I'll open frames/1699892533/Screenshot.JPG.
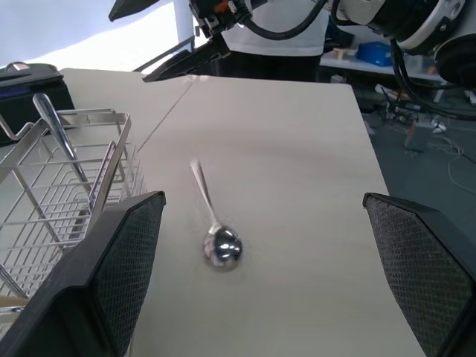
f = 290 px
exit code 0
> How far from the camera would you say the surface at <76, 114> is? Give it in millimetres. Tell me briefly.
Around 265 millimetres.
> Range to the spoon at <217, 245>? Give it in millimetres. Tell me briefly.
Somewhere near 319 millimetres.
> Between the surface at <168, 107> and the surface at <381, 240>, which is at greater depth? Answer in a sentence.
That would be the surface at <168, 107>.
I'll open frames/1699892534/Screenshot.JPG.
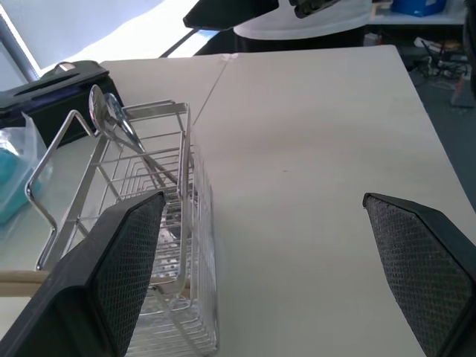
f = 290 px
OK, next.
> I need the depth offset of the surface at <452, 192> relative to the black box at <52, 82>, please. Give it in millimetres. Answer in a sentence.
I'd say -213 millimetres.
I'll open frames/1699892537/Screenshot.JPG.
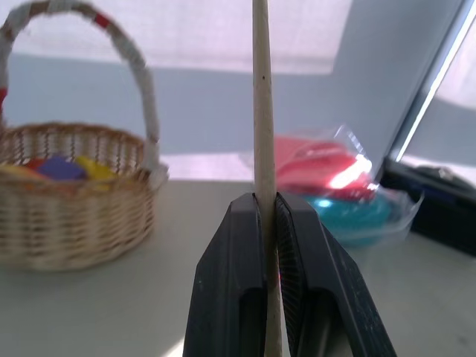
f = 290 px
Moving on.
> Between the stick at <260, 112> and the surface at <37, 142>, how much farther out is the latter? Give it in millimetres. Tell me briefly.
About 312 millimetres further away.
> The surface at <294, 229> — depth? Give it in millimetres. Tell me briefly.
72 millimetres.
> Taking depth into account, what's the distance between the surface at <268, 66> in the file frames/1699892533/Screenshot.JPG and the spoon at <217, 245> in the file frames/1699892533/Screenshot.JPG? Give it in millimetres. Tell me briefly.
About 699 millimetres apart.
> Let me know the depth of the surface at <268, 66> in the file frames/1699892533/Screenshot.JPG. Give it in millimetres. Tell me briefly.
Looks like 875 millimetres.
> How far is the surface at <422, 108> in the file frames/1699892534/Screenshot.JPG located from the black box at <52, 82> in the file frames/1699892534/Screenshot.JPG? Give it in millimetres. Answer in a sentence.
They're about 657 millimetres apart.
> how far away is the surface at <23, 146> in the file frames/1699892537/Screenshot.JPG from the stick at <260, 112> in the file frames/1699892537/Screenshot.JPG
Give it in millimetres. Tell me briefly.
427 millimetres or so.
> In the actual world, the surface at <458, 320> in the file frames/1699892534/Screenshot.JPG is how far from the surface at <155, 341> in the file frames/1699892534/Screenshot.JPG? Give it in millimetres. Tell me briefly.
196 millimetres or so.
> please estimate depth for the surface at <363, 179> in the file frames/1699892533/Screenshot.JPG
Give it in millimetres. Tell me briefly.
421 millimetres from the camera.
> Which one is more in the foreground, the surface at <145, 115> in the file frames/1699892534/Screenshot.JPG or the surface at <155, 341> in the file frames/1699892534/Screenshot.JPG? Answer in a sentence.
It looks like the surface at <155, 341> in the file frames/1699892534/Screenshot.JPG is nearer.
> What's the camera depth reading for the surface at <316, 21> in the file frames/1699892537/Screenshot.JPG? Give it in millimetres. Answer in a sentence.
That's 680 millimetres.
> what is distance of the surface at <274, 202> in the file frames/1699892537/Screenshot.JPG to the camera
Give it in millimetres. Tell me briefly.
Roughly 94 millimetres.
